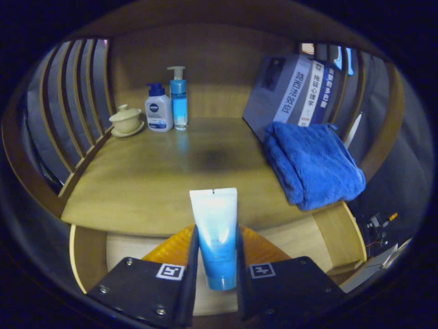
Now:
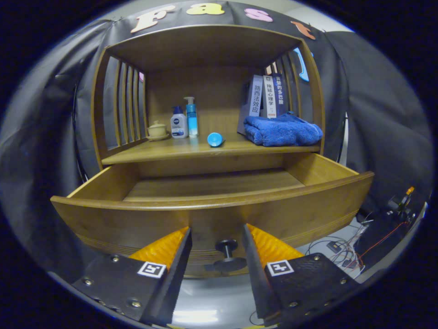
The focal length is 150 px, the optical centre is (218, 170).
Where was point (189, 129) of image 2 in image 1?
[175, 117]
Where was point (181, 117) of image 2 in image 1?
[163, 101]
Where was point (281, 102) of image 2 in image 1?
[323, 105]
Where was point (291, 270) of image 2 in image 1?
on the gripper
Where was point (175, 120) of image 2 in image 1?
[153, 106]
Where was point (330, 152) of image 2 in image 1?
hidden
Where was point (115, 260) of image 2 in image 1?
on the gripper
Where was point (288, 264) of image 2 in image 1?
on the gripper
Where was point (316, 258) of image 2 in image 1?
on the gripper
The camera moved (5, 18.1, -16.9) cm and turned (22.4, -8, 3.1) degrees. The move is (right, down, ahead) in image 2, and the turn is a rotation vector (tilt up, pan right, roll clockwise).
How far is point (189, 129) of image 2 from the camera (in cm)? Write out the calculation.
In image 1: (175, 117)
Lens distortion: too large to triangulate
Depth by eye ≈ 53.9 cm
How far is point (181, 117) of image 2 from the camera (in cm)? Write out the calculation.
In image 1: (163, 101)
Lens distortion: too large to triangulate
Depth by eye ≈ 50.2 cm
